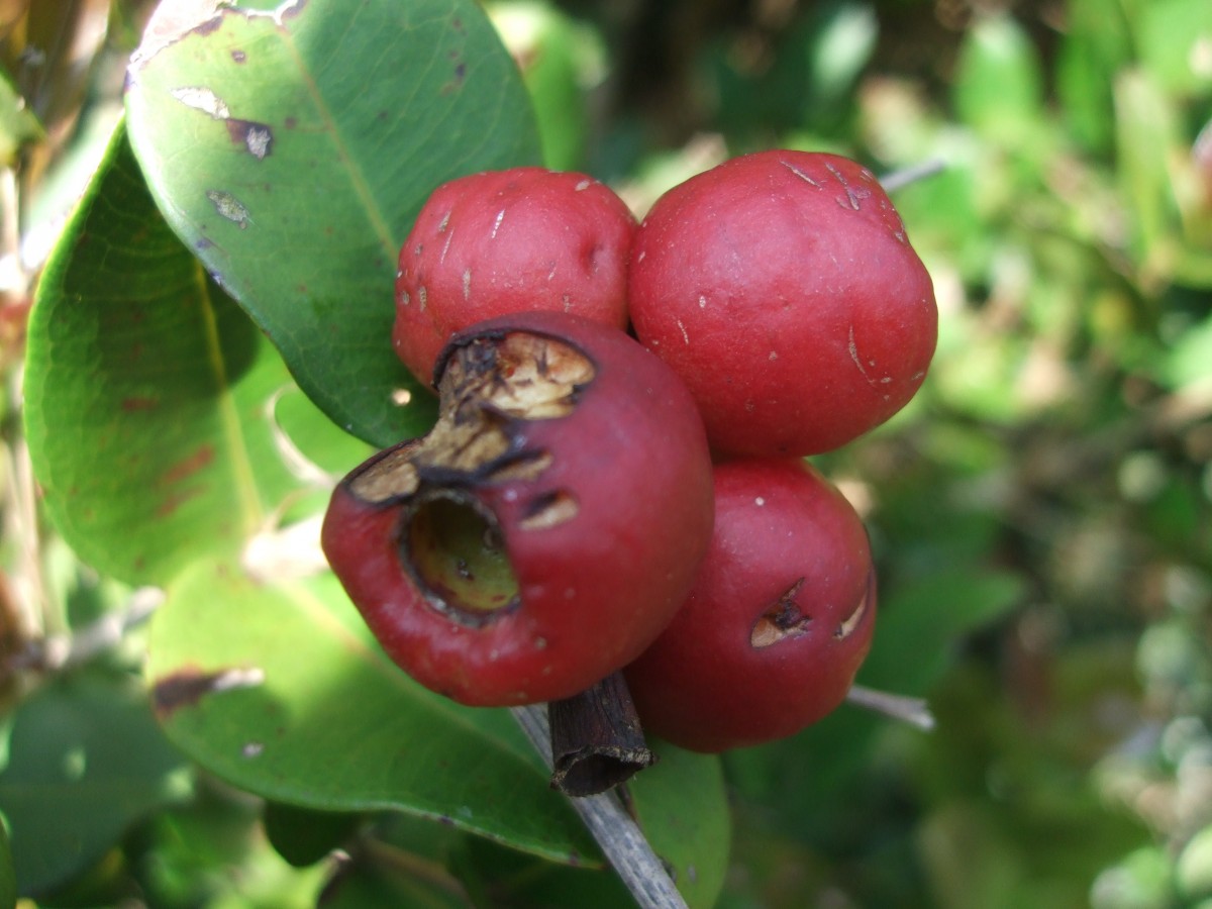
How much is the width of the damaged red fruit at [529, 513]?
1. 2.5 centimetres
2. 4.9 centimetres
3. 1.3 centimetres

1. 2.5 centimetres

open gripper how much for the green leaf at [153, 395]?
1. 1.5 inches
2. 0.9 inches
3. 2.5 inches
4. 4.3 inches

2. 0.9 inches

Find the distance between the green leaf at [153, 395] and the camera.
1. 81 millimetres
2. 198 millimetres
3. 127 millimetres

3. 127 millimetres

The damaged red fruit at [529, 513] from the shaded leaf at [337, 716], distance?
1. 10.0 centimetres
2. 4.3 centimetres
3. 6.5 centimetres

2. 4.3 centimetres

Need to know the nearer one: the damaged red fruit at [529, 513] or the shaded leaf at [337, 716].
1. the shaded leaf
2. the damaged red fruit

2. the damaged red fruit

